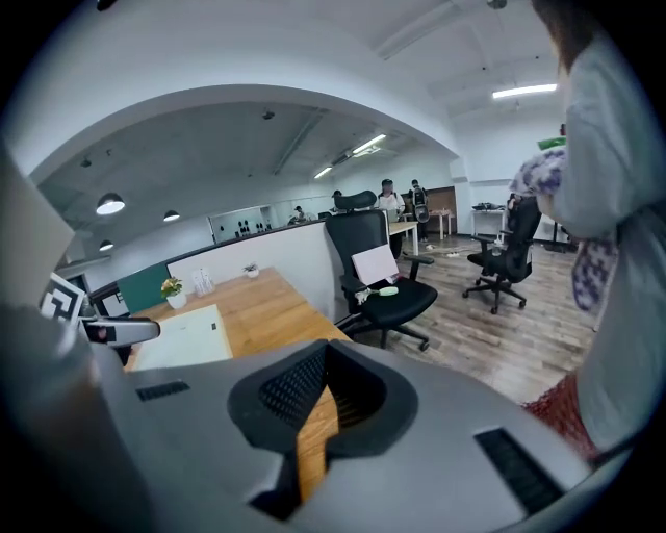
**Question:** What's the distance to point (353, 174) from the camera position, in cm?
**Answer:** 550.3cm

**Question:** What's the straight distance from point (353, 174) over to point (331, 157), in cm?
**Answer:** 104.5cm

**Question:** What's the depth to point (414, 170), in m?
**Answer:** 3.960m

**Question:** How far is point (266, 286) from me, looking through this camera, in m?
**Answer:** 0.648m

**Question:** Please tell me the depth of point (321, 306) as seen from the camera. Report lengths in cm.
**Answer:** 122.8cm

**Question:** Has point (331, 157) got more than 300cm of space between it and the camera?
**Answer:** yes

